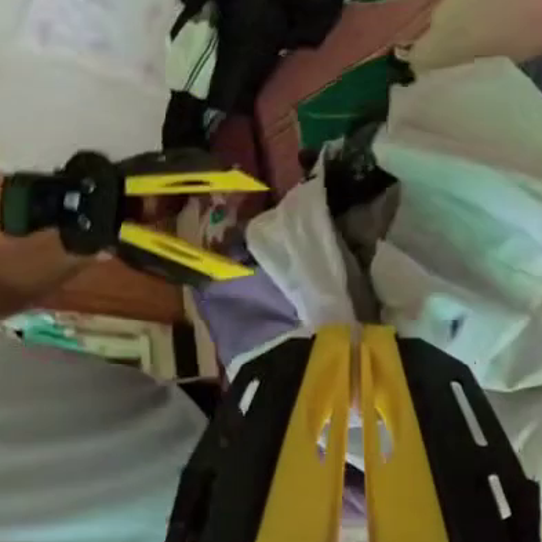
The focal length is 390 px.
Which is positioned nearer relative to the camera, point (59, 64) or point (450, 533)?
point (450, 533)

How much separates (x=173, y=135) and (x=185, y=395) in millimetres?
510

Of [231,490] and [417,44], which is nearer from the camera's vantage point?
[231,490]

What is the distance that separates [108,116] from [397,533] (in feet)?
8.500

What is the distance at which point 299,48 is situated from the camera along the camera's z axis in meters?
0.574

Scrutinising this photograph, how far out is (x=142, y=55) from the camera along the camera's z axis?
6.181 feet

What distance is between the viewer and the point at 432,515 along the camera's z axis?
0.182 ft

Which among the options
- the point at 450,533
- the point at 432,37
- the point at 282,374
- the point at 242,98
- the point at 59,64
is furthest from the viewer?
the point at 59,64

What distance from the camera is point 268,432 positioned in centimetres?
7.9

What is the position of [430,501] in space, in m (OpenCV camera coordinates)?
(0.028, 0.042, 0.058)

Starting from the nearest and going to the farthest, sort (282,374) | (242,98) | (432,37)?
(282,374) → (432,37) → (242,98)

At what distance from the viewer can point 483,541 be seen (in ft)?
0.158

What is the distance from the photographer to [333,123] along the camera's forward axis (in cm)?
46.9

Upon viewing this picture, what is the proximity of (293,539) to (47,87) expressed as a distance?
100.65 inches

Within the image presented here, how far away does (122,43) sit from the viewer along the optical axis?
1.804 m

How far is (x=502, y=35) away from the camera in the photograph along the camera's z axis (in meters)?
0.311

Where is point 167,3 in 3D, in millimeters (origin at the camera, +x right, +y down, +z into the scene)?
(-537, -1280, 1634)

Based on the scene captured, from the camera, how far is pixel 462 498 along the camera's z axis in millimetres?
57

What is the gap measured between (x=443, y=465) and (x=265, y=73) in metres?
0.668

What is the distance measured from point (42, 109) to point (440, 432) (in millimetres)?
2674

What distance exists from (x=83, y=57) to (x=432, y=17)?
2.059m

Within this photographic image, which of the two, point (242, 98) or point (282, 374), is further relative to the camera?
point (242, 98)

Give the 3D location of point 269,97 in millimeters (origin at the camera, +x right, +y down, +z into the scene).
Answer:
(-10, -283, 608)
